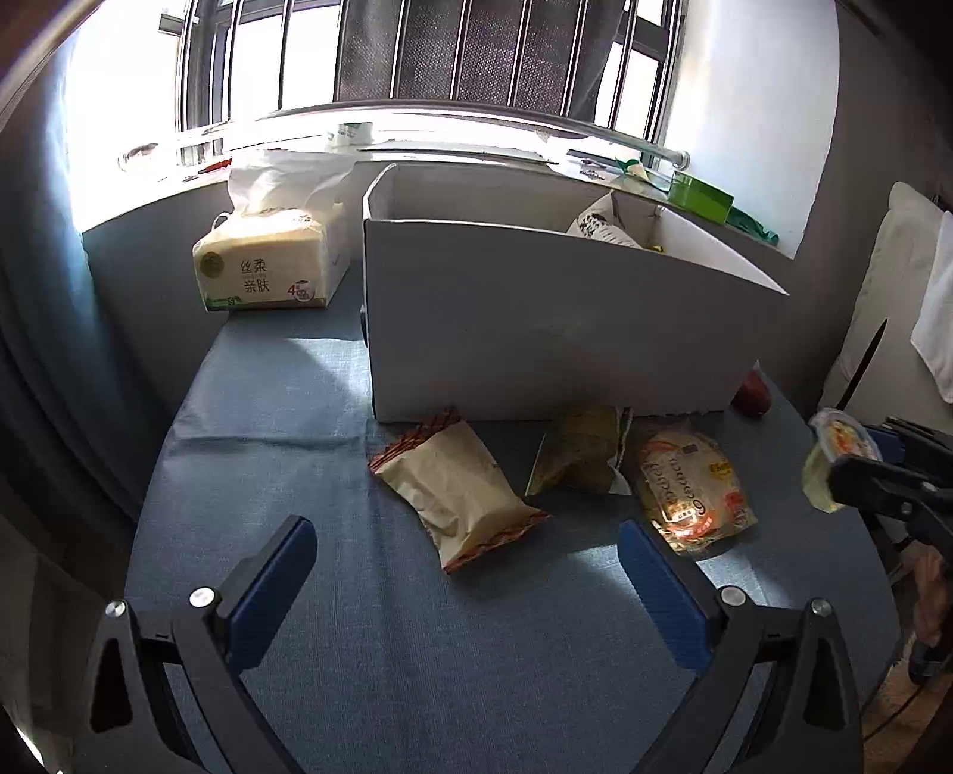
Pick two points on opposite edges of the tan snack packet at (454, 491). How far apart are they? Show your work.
Physical size ≈ 4.6 cm
Opposite edges: (419, 517), (496, 462)
Size in pixels = √((496 - 419)² + (517 - 462)²) = 95 px
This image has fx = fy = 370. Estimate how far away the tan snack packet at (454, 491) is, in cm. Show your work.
Depth = focal length × physical size / size in pixels = 370 × 4.6 / 95 = 17.9 cm
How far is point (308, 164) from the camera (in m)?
0.264
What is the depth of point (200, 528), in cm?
14.5
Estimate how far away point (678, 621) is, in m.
0.067
